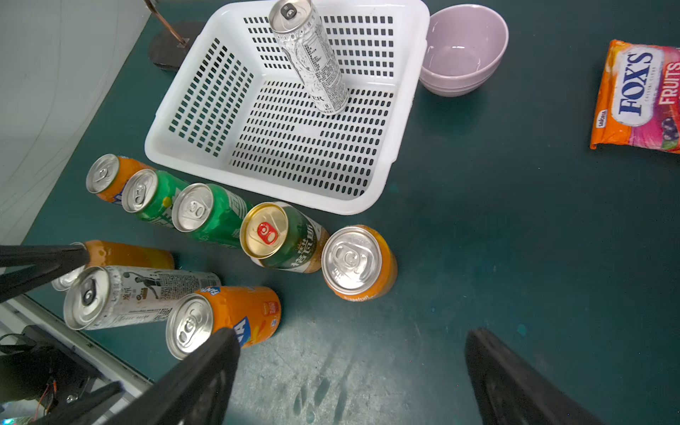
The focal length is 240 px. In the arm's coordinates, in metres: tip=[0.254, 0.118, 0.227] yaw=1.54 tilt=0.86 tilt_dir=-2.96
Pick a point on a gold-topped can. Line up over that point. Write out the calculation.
Gold-topped can: pixel (279, 236)
Spot straight below the gripper: (389, 319)
Error right in the picture ≈ -0.095 m
Error up in the picture ≈ 0.073 m
Picture right, in the arm's axes = (cos(yaw), sin(yaw)) = (cos(1.54), sin(1.54)) = (0.031, 1.000)
Picture up, in the arm's axes = (-sin(yaw), cos(yaw)) = (-1.000, 0.031)
Move = error right · picture right + error up · picture up = -0.095 · (0.031, 1.000) + 0.073 · (-1.000, 0.031) = (-0.076, -0.093) m
New position = tip + move = (0.254, 0.118) + (-0.076, -0.093) = (0.178, 0.025) m
Length of the move = √((-0.076)² + (-0.093)²) = 0.120 m
Lined up to begin with (within 0.02 m)? 0.120 ≥ 0.02, so no
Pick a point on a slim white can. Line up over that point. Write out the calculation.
Slim white can: pixel (136, 294)
Spot straight below the gripper: (389, 319)
Error right in the picture ≈ -0.251 m
Error up in the picture ≈ 0.022 m
Picture right, in the arm's axes = (cos(yaw), sin(yaw)) = (cos(1.54), sin(1.54)) = (0.031, 1.000)
Picture up, in the arm's axes = (-sin(yaw), cos(yaw)) = (-1.000, 0.031)
Move = error right · picture right + error up · picture up = -0.251 · (0.031, 1.000) + 0.022 · (-1.000, 0.031) = (-0.030, -0.250) m
New position = tip + move = (0.254, 0.118) + (-0.030, -0.250) = (0.224, -0.132) m
Length of the move = √((-0.030)² + (-0.250)²) = 0.252 m
Lined up to begin with (within 0.02 m)? 0.252 ≥ 0.02, so no
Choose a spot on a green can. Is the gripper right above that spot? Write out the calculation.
Green can: pixel (146, 194)
Spot straight below the gripper: (389, 319)
Error right in the picture ≈ -0.284 m
Error up in the picture ≈ 0.132 m
Picture right, in the arm's axes = (cos(yaw), sin(yaw)) = (cos(1.54), sin(1.54)) = (0.031, 1.000)
Picture up, in the arm's axes = (-sin(yaw), cos(yaw)) = (-1.000, 0.031)
Move = error right · picture right + error up · picture up = -0.284 · (0.031, 1.000) + 0.132 · (-1.000, 0.031) = (-0.141, -0.280) m
New position = tip + move = (0.254, 0.118) + (-0.141, -0.280) = (0.113, -0.162) m
Length of the move = √((-0.141)² + (-0.280)²) = 0.313 m
Lined up (within 0.02 m)? 0.313 ≥ 0.02, so no
